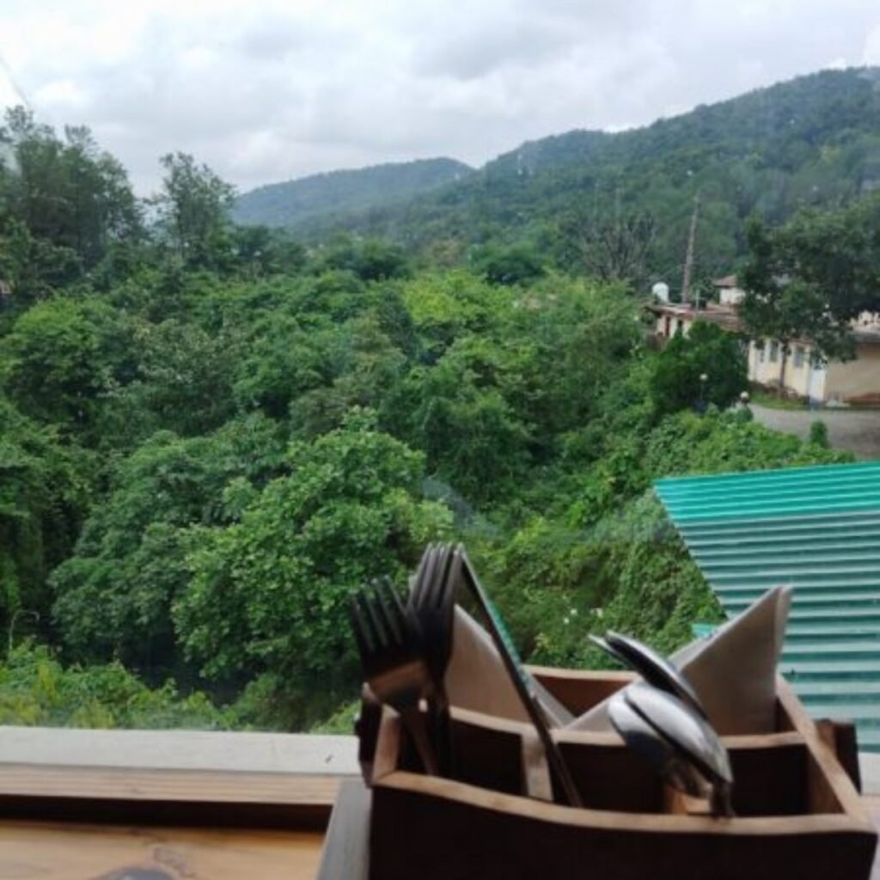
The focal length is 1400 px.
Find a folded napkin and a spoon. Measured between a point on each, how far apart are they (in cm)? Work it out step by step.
Folded napkin: pixel (729, 669), depth ~ 75.0 cm
Spoon: pixel (686, 738), depth ~ 64.3 cm
Difference across the image ~ 4.4 cm
Depth difference = 75.0 - 64.3 = 10.7 cm
Straight-line distance = sqrt(difference across the image**2 + depth difference**2) = sqrt(4.4**2 + 10.7**2) = 11.6 cm
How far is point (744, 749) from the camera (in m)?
0.72
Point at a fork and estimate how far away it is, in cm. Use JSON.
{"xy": [438, 635], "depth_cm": 70.7}
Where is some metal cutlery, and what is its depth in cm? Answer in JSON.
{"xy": [394, 660], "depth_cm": 69.9}
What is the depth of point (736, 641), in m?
0.75
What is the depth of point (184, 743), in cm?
100.9
